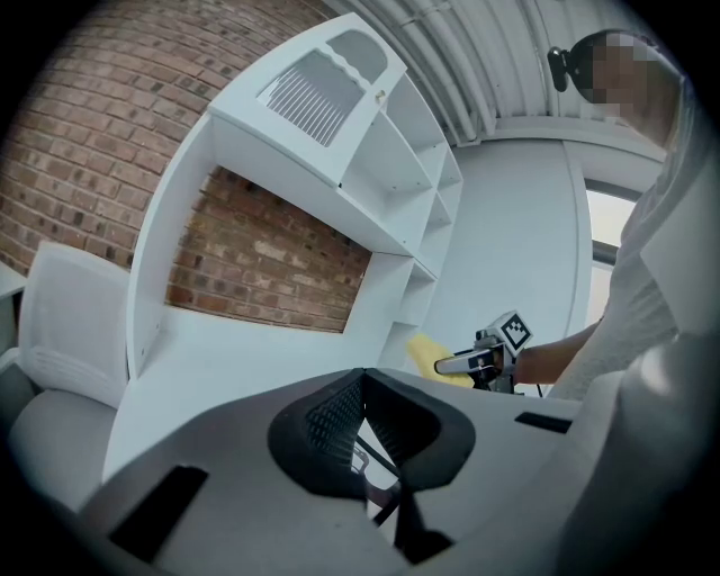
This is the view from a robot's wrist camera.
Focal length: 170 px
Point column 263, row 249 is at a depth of 21.4 in.
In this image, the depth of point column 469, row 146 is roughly 44.5 in.
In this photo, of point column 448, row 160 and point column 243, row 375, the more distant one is point column 448, row 160.
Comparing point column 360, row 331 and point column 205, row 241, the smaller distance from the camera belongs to point column 205, row 241.
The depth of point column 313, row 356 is 24.7 in.
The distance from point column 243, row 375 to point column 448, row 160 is 48.7 in.
